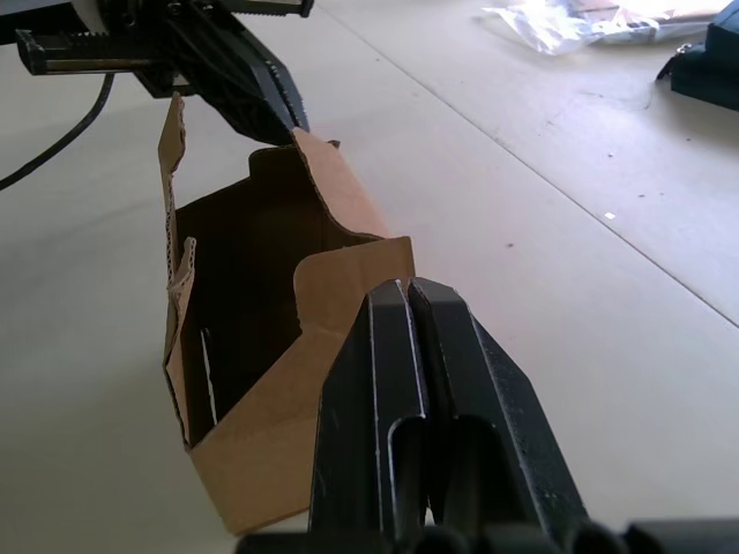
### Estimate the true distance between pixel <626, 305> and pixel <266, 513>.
188 millimeters

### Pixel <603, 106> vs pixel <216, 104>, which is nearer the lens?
Pixel <216, 104>

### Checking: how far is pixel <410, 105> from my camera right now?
368 millimeters

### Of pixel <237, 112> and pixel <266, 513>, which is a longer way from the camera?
Pixel <237, 112>

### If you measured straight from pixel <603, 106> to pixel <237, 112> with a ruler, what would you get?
310 millimeters

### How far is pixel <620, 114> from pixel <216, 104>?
313 millimeters

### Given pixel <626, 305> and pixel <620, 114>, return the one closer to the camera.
Pixel <626, 305>

